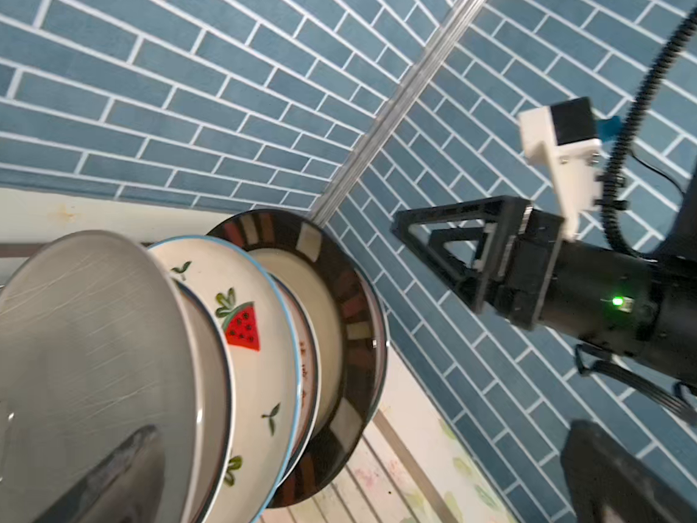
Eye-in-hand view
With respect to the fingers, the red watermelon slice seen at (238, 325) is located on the left.
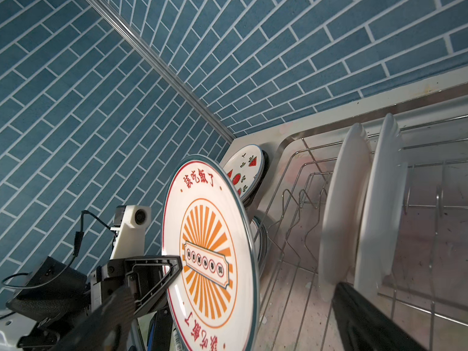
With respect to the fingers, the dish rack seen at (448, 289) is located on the right.
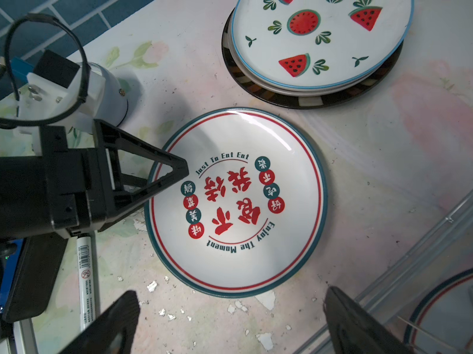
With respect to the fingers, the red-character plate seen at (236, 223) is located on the right.
